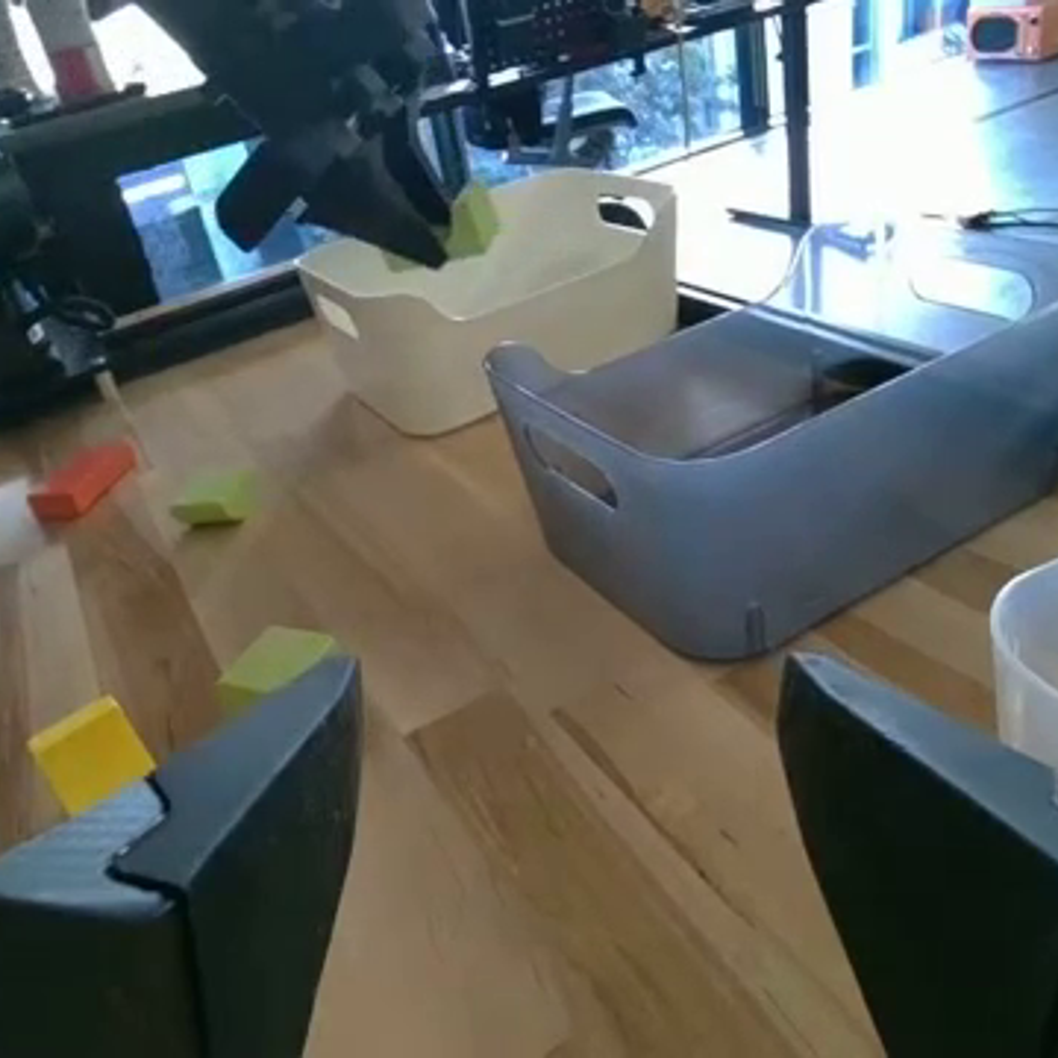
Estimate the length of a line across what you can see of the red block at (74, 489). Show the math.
Physical size ≈ 6.2 cm
Edges: (42, 518), (123, 445)
Size in pixels = √((123 - 42)² + (518 - 445)²) = 109 px
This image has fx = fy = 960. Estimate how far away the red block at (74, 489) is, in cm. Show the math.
Distance from the camera = focal length · physical size / size in pixels = 960 · 6.2 / 109 = 54.6 cm
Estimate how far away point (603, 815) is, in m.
0.28
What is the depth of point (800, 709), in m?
0.10
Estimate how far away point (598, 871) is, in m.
0.26
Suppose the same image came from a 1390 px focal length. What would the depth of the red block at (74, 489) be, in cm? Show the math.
Distance from the camera = focal length · physical size / size in pixels = 1390 · 6.2 / 109 = 79.1 cm
